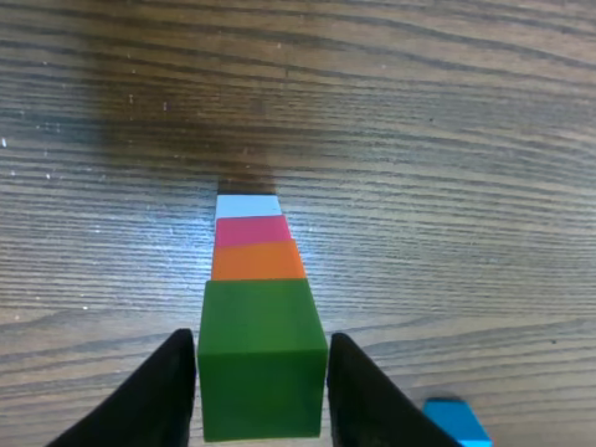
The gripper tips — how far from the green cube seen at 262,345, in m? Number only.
0.019
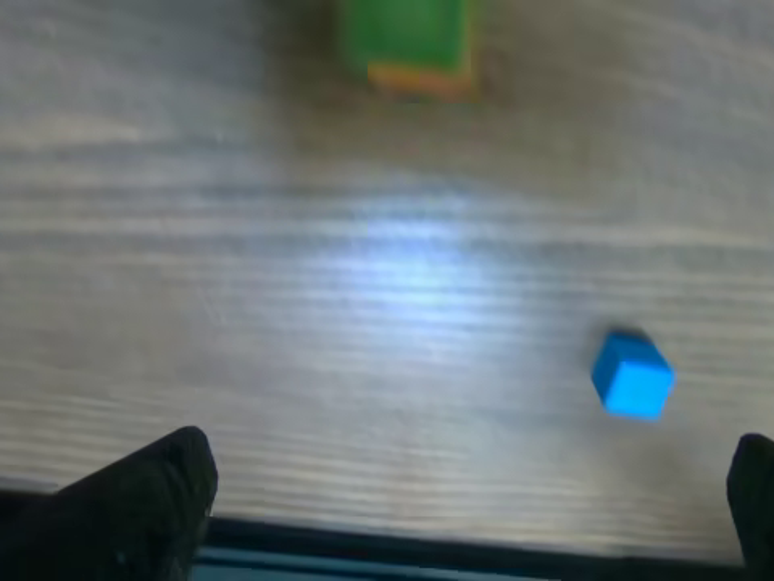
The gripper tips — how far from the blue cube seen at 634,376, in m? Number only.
0.152
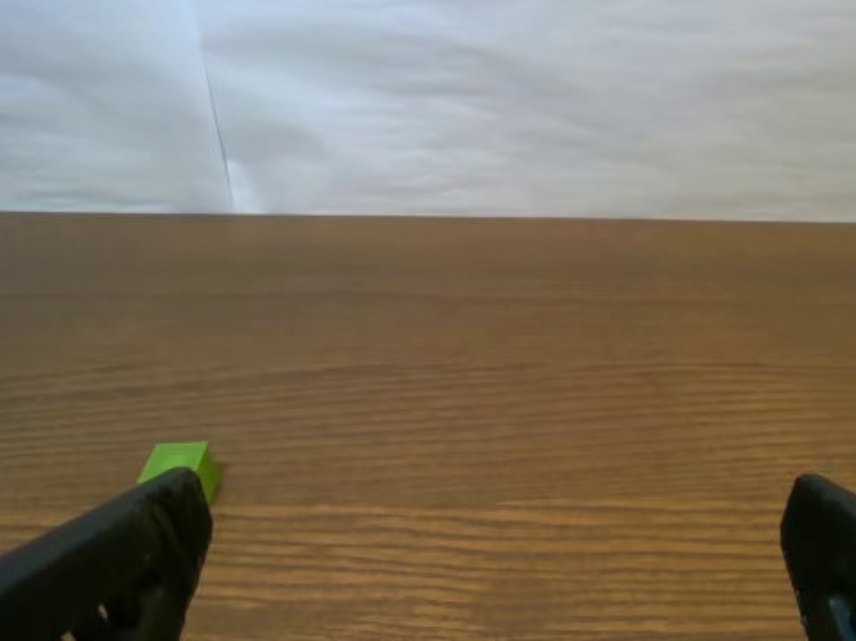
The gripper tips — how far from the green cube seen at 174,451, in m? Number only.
0.269
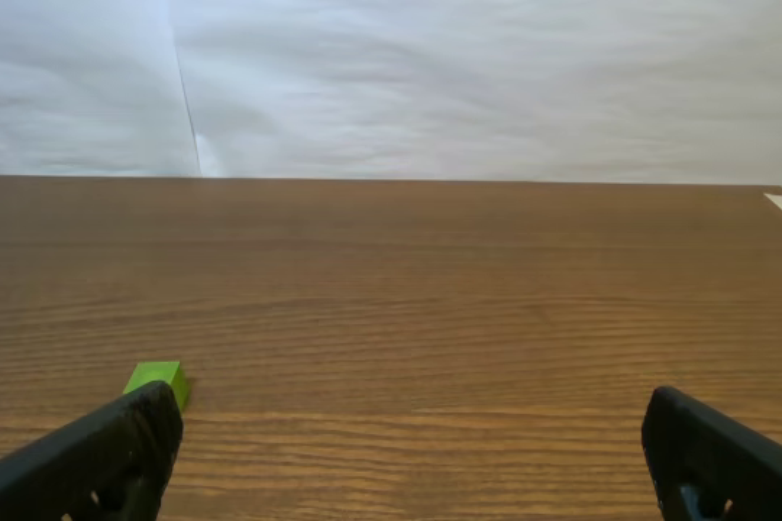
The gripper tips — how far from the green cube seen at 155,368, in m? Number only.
0.268
